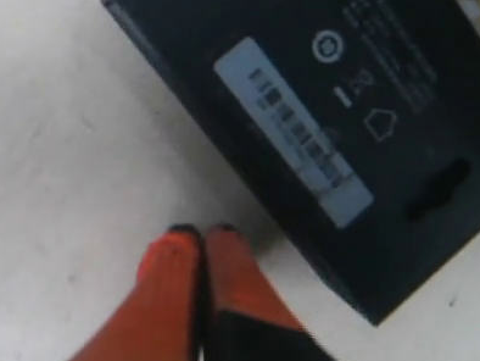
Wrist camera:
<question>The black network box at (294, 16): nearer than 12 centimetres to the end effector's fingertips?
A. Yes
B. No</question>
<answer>A. Yes</answer>
